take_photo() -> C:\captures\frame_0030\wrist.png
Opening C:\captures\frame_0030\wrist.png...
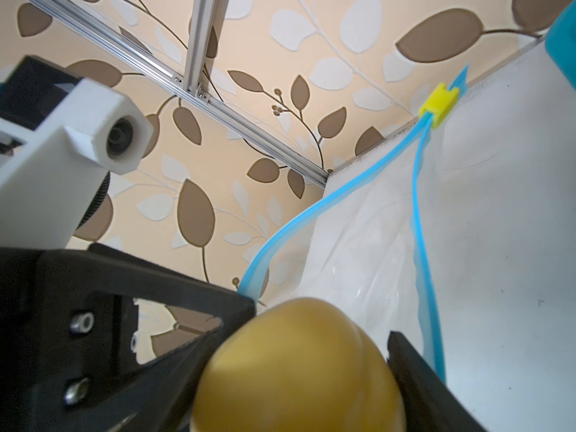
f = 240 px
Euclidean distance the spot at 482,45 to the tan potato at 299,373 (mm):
491
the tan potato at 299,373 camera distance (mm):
69
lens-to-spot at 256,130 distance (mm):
673
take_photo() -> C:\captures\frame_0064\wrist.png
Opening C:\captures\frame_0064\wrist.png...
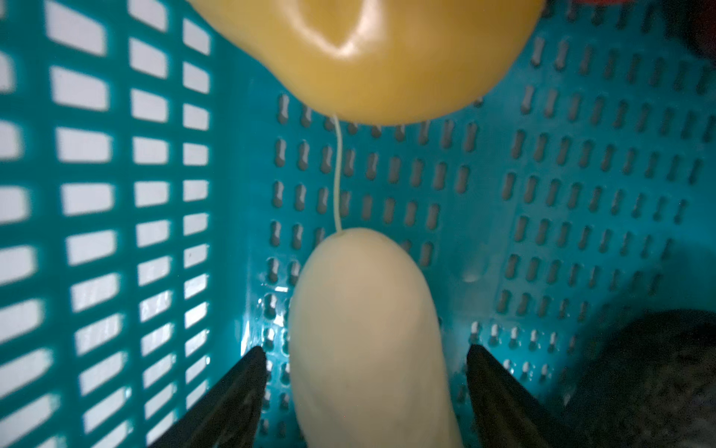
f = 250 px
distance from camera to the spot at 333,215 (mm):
102
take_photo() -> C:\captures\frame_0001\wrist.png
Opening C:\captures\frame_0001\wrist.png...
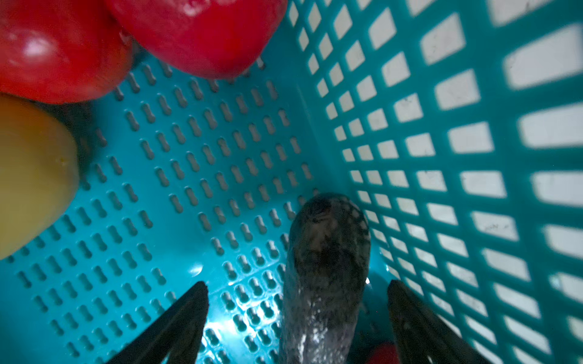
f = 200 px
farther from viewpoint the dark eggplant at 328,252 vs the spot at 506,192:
dark eggplant at 328,252
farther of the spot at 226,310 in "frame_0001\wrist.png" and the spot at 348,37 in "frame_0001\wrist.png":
spot at 226,310 in "frame_0001\wrist.png"
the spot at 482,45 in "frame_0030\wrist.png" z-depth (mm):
344
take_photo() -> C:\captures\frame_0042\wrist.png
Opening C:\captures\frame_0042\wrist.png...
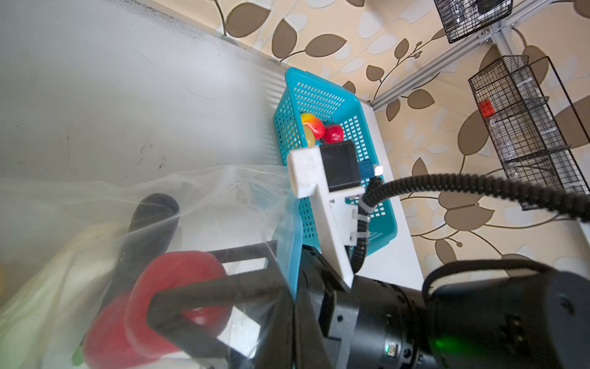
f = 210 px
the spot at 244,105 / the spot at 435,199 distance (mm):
750
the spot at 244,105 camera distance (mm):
429
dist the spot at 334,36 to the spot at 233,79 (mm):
307
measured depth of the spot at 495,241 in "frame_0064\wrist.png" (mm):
104
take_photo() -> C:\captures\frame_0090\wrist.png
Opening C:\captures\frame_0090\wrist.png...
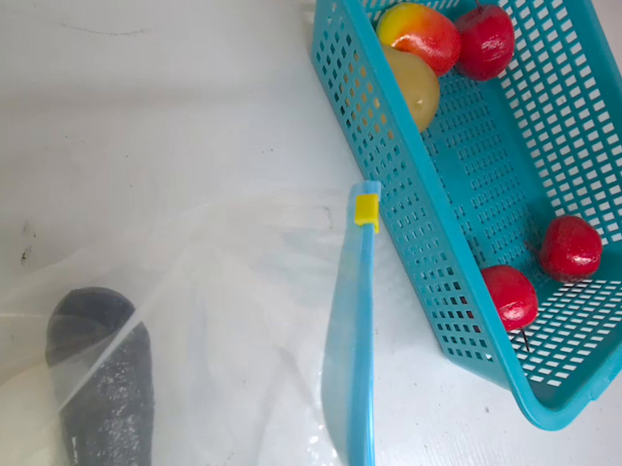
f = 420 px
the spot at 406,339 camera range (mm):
331
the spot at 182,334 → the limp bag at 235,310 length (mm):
37
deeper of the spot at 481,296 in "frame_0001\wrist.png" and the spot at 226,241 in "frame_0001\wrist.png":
spot at 226,241 in "frame_0001\wrist.png"
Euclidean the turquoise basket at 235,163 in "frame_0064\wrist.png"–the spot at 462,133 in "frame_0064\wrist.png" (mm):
87
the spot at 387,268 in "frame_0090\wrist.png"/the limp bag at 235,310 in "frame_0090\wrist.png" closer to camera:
limp bag at 235,310 in "frame_0090\wrist.png"
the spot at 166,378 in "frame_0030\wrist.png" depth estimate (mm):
77
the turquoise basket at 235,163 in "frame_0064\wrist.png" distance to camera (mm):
95
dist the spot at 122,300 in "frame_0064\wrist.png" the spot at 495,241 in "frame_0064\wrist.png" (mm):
125
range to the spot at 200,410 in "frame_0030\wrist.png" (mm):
70
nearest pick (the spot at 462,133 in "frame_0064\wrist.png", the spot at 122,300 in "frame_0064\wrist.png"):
spot at 122,300 in "frame_0064\wrist.png"
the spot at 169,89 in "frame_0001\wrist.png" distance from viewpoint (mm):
106
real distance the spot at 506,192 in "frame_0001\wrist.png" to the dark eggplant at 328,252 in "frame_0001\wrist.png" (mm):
57
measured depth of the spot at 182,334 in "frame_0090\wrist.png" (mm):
273
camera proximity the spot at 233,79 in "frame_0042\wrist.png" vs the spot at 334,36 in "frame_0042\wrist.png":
spot at 233,79 in "frame_0042\wrist.png"
